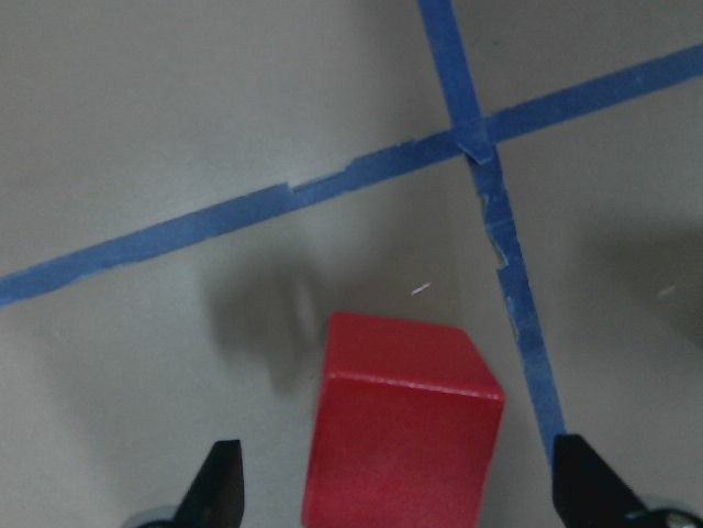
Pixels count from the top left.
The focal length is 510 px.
Query: Which ways, and how much each, should the gripper shift so its fingertips land on the red block at pixel (x=402, y=429)?
Result: To land the fingertips on the red block at pixel (x=402, y=429), translate the gripper 0.1 cm to the right, 1.7 cm up and 2.3 cm back.
